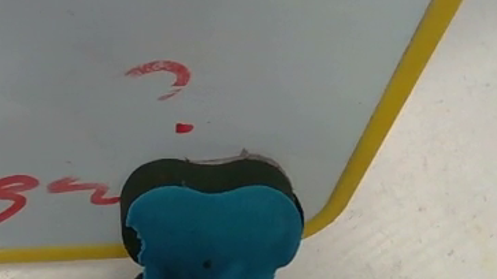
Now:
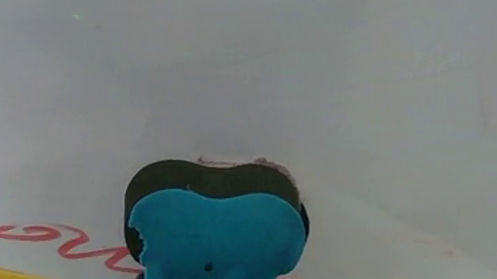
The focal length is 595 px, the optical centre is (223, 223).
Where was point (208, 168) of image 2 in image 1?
moved
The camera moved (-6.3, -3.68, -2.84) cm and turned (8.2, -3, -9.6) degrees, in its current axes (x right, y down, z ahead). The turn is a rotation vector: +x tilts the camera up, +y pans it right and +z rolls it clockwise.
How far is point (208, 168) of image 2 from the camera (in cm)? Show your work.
In image 1: it moved, so can't triangulate
Depth ≈ 12.4 cm
